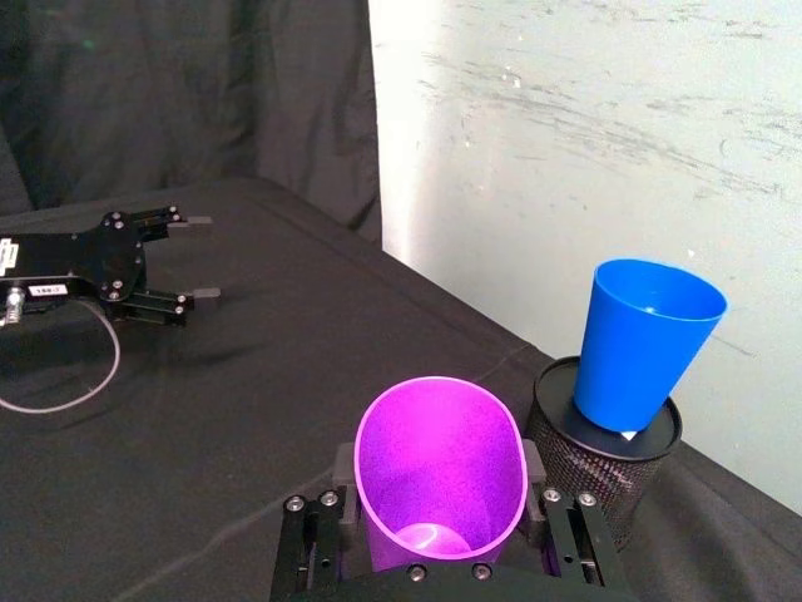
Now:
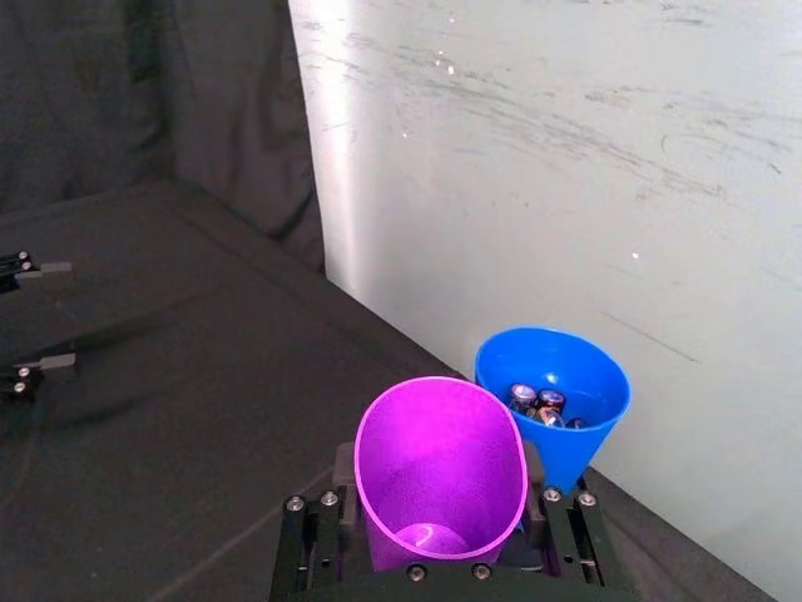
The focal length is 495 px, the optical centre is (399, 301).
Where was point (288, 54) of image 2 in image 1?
[366, 67]
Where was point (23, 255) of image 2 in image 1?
[173, 208]
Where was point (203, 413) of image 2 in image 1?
[305, 362]
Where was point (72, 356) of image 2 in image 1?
[218, 290]
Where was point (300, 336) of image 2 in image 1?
[383, 307]
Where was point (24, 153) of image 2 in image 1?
[133, 146]
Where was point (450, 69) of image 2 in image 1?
[516, 83]
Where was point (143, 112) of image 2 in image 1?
[235, 114]
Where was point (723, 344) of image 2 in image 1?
[778, 336]
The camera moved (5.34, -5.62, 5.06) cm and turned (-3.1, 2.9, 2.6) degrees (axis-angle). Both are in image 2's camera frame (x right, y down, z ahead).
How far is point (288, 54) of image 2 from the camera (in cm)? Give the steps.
Same point in image 1: (366, 67)
Lens distortion: small
With the camera's turn undone = (366, 67) rotated by (3.1, -2.9, -2.6) degrees = (328, 34)
Parallax in x = 328 - 288 = 40 px
Pixels from centre = 328 - 399 = -71 px
Depth = (focal length * move right - pixels from centre * move ahead) / parallax = (495 * 5.34 - (-71) * 5.06) / 40 = (2643.3 - (-359.26)) / 40 = 3002.56 / 40 = 75.1 cm
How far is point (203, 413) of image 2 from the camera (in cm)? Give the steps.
Same point in image 1: (305, 362)
Lens distortion: small
With the camera's turn undone = (305, 362) rotated by (3.1, -2.9, -2.6) degrees = (282, 340)
Parallax in x = 282 - 203 = 79 px
Pixels from centre = 282 - 399 = -117 px
Depth = (focal length * move right - pixels from centre * move ahead) / parallax = (495 * 5.34 - (-117) * 5.06) / 79 = (2643.3 - (-592.02)) / 79 = 3235.32 / 79 = 41.0 cm
